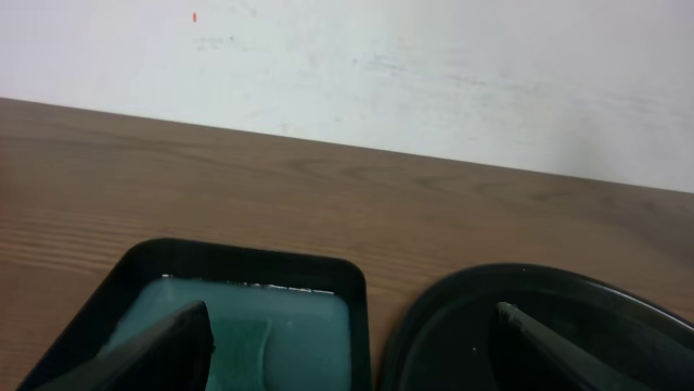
camera range to the dark teal rectangular tray near 251,273:
30.3 cm
the surface at 485,243 camera depth:
42.8 cm
estimated depth of the surface at 257,72:
57.0 cm
the surface at 113,361/the surface at 337,213 farther from lens:
the surface at 337,213
3D distance between the surface at 238,204 and the dark teal rectangular tray near 251,273:
13.6 cm
the surface at 238,204 camera distance:
41.8 cm
